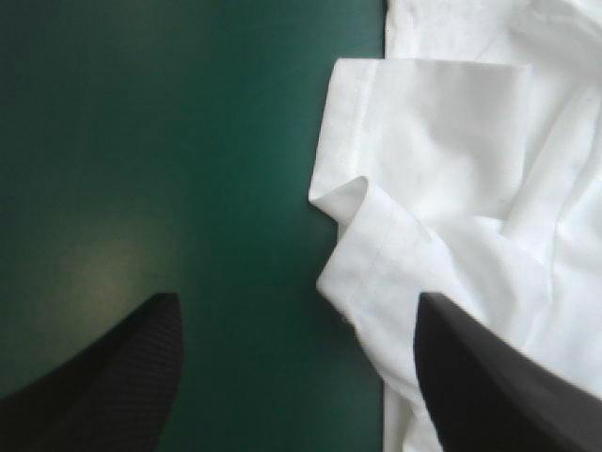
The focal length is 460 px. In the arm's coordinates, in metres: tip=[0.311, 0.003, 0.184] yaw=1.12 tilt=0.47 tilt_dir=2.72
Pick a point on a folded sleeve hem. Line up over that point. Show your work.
Folded sleeve hem: pixel (376, 245)
Where the gripper would land: (303, 291)
Gap right in the image ≈ 0.032 m
Gap up in the image ≈ 0.020 m
Image right, in the arm's axes = (cos(yaw), sin(yaw)) = (cos(1.12), sin(1.12)) = (0.436, 0.900)
Image up, in the arm's axes = (-sin(yaw), cos(yaw)) = (-0.900, 0.436)
Move = gap right × image right + gap up × image up = 0.032 × (0.436, 0.900) + 0.020 × (-0.900, 0.436) = (-0.004, 0.038) m
New position = tip + move = (0.311, 0.003) + (-0.004, 0.038) = (0.307, 0.041) m
Distance to move = √((-0.004)² + 0.038²) = 0.038 m
Lined up already (within 0.02 m)? 0.038 ≥ 0.02, so no
